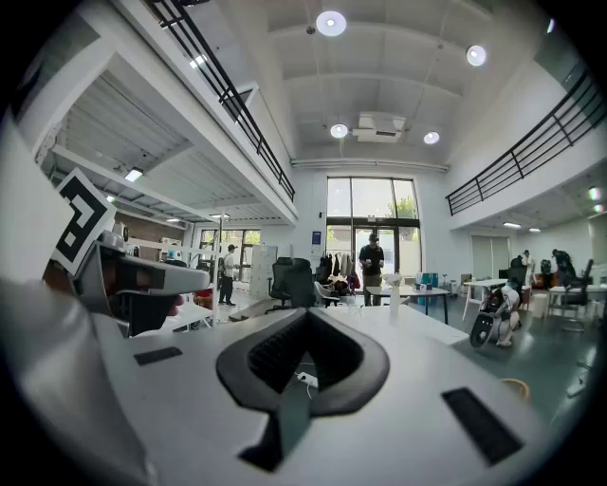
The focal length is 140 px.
Q: Pixel (x=182, y=312) or pixel (x=245, y=247), farther from camera?
A: pixel (x=245, y=247)
Q: Taking pixel (x=254, y=161) as the closer one, how much farther is pixel (x=368, y=180) in feet? Just the number.
A: 9.8
Q: Does pixel (x=386, y=225) or pixel (x=384, y=319) sit farther from the camera?
A: pixel (x=386, y=225)
Q: For this image, determine the depth of pixel (x=297, y=175). Use feet. Just the number.
A: 17.4
Q: Can you measure pixel (x=384, y=319) to pixel (x=254, y=161) in feet? Just the number.
A: 8.4
Q: Based on this photo, what's the distance between pixel (x=368, y=180) and pixel (x=182, y=312) in feet? Just the number.
A: 20.6
Q: need distance pixel (x=297, y=175) to pixel (x=245, y=247)
Use feet. Just the number.
A: 11.5
